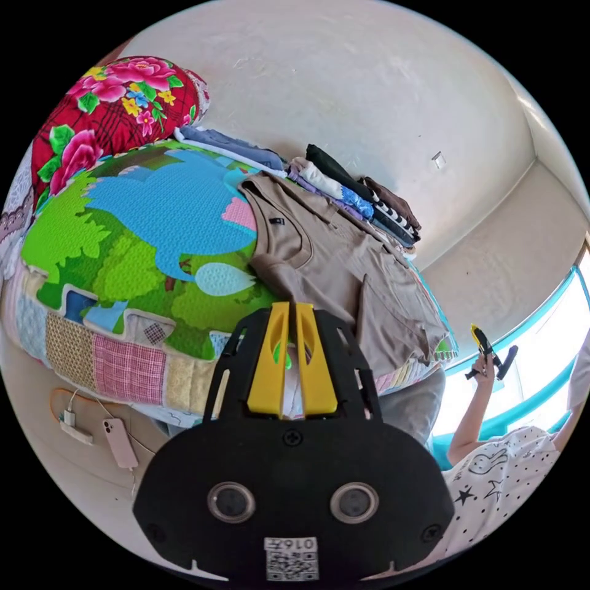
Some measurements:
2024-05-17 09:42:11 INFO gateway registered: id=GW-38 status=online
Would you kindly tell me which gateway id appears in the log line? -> The gateway id in the log line is GW-38.
The spot @ column 334, row 270 to the bed @ column 153, row 246, how far? Use a full sentence. -> The distance separating the spot @ column 334, row 270 and the bed @ column 153, row 246 is roughly 33.0 cm.
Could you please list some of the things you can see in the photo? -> A bed, clothes, a phone, a power strip, a floral bundle and grippers
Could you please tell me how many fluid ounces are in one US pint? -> 16 US fluid ounces
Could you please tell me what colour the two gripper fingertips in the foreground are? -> Yellow
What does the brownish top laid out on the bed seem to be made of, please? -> It seems to be made of a soft, smooth fabric.
